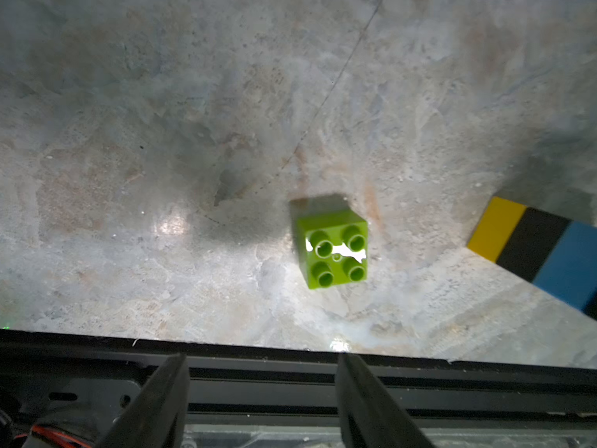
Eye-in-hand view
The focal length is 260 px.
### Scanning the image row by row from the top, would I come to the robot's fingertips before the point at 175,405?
Yes.

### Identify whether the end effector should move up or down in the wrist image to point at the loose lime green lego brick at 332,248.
Up.

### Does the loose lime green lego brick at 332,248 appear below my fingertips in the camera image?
No.

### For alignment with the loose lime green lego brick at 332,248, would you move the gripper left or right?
Right.

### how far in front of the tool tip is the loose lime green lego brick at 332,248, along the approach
0.043 m.

